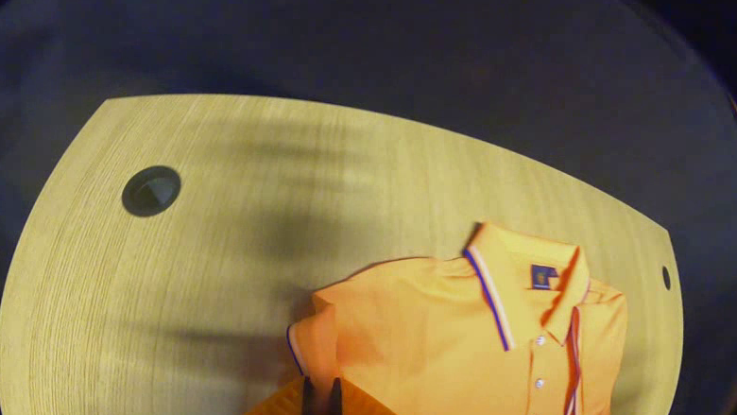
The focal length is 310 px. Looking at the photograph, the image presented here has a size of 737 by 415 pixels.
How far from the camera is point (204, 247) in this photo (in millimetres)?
203

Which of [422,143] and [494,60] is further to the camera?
[422,143]

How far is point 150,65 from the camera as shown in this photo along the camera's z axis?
0.230 metres

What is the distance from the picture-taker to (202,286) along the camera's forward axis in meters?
0.187

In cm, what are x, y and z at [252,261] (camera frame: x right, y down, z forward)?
(-8.6, 4.4, 20.9)

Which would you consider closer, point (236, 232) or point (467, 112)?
point (236, 232)

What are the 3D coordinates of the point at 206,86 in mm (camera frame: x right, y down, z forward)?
(-172, -166, 283)

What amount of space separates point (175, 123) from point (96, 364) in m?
0.270

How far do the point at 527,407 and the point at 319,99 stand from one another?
41.6cm

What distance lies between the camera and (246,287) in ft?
0.644

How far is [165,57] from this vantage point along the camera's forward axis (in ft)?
0.744

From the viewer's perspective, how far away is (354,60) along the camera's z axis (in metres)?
0.271

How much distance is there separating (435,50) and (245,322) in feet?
1.027

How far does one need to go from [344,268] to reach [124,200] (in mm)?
204

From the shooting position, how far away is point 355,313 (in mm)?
204

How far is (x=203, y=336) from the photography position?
168 mm

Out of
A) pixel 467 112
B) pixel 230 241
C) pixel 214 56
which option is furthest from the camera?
pixel 467 112

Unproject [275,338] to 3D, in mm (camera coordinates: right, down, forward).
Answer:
(-63, 102, 182)

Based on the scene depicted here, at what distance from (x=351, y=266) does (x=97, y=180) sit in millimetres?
260

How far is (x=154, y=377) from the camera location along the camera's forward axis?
0.138 meters

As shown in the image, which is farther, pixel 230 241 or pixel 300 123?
pixel 300 123

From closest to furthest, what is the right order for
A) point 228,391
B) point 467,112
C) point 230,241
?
1. point 228,391
2. point 230,241
3. point 467,112

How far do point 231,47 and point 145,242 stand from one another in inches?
8.83
